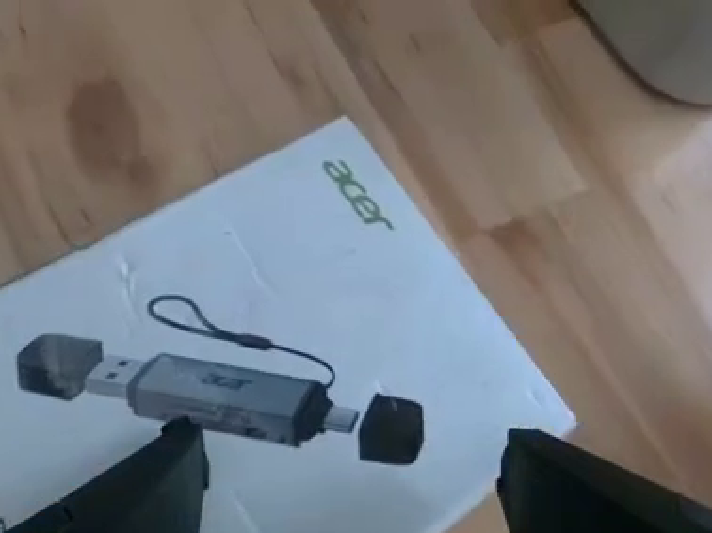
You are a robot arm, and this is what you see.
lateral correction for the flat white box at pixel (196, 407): Left: 0.031 meters.
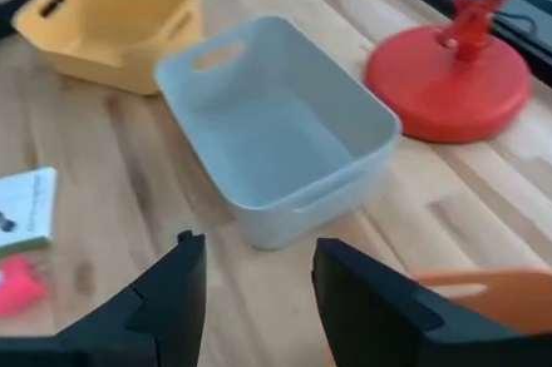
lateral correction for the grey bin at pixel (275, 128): Right: 0.039 meters.
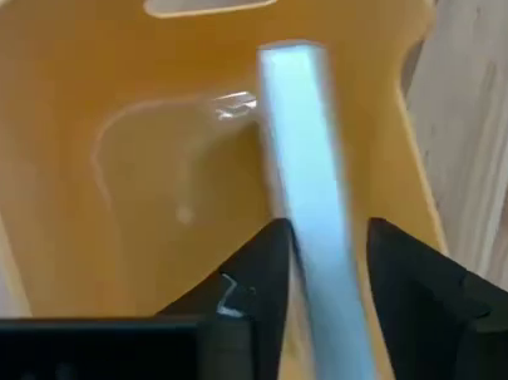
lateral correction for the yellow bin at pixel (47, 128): Left: 0.095 meters.
